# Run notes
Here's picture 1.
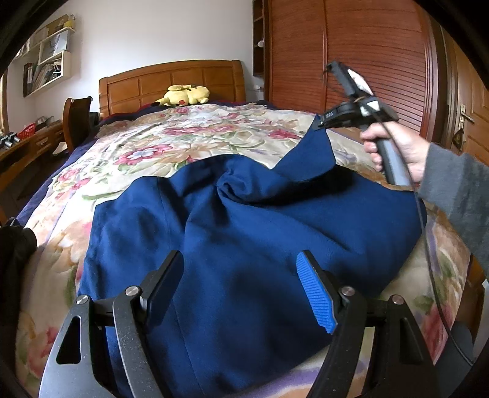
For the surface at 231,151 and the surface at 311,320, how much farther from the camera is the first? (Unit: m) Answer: 0.411 m
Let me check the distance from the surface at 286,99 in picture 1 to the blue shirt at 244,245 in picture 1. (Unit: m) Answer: 1.462 m
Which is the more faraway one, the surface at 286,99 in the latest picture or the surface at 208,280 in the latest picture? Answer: the surface at 286,99 in the latest picture
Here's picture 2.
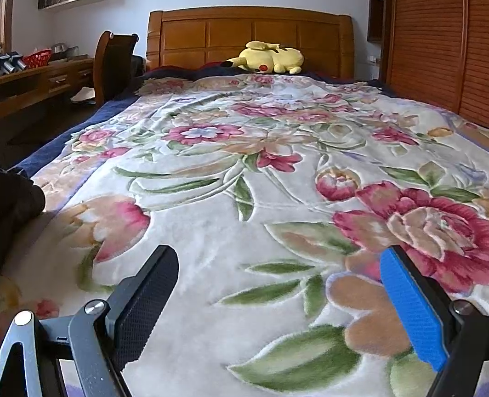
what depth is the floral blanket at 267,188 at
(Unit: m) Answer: 0.447 m
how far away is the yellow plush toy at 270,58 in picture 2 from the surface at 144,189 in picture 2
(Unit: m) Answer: 1.354 m
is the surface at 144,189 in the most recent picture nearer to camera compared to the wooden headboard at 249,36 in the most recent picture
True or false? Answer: true
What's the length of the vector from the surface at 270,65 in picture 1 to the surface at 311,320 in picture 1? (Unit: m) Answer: 1.760 m
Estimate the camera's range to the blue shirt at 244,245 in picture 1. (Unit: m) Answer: 0.174 m
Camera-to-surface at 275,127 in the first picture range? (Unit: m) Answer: 0.764 m
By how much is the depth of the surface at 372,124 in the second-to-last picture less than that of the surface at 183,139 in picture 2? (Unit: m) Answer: 0.454 m
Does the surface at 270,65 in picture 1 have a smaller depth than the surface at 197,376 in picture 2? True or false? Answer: false
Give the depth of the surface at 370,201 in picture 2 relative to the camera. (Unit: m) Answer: 0.406 m
